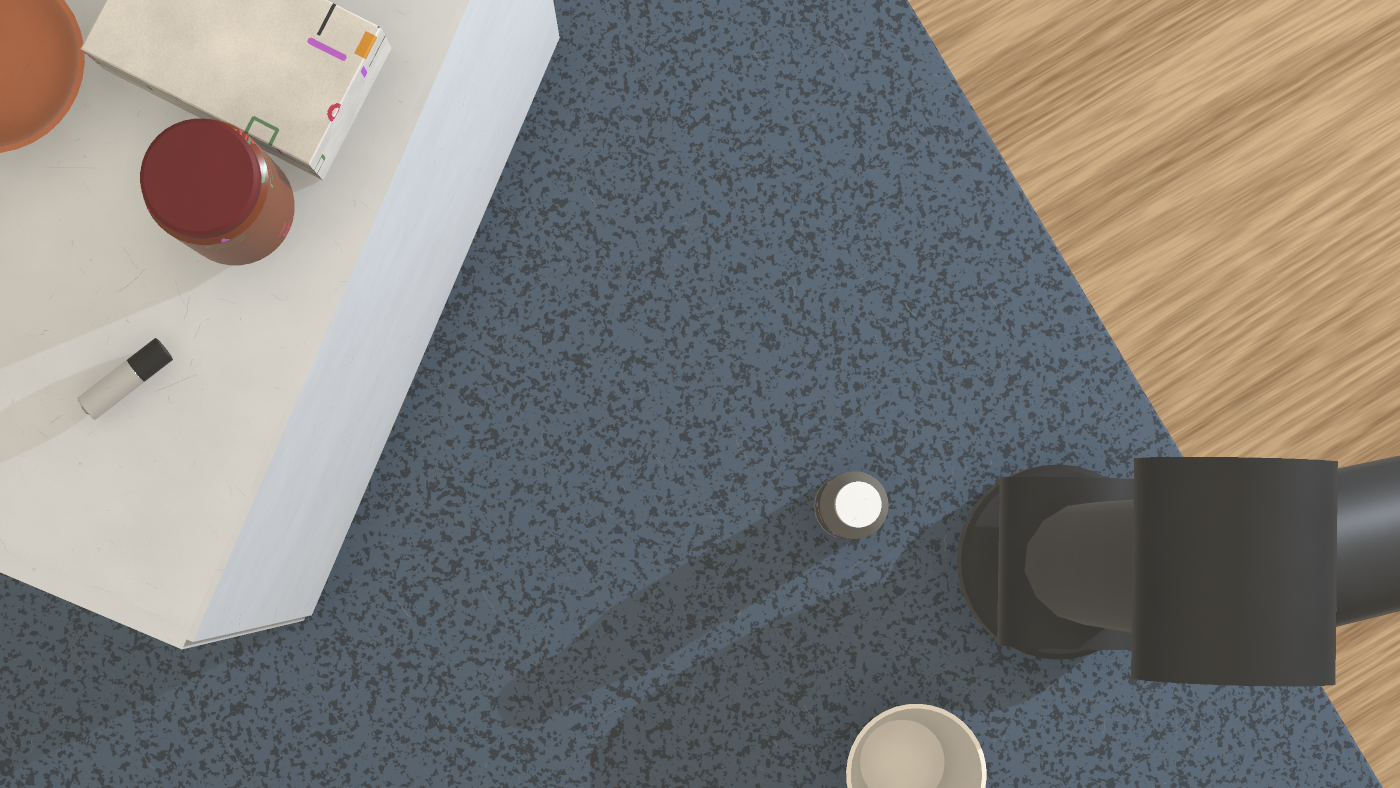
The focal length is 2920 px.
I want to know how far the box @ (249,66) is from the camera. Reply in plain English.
The box @ (249,66) sits about 1.44 metres away.
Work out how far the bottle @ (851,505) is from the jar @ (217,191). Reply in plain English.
approx 0.65 metres
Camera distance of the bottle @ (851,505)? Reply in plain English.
The bottle @ (851,505) sits about 1.91 metres away.
